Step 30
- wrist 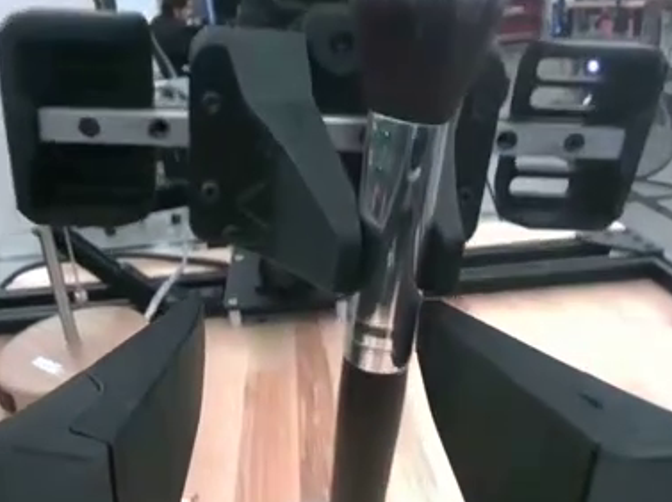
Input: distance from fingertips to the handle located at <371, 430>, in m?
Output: Approximately 0.025 meters.
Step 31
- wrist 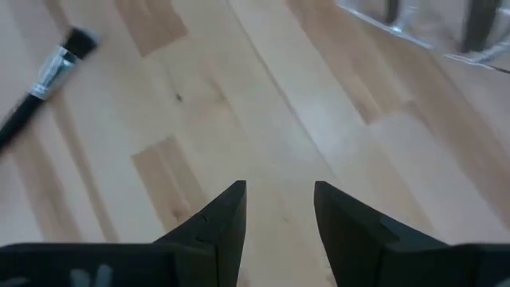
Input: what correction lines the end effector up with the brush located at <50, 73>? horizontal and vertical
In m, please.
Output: The offset is 0.186 meters left and 0.036 meters up.
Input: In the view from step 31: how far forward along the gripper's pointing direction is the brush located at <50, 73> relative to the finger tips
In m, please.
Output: The brush located at <50, 73> is 0.130 meters ahead.
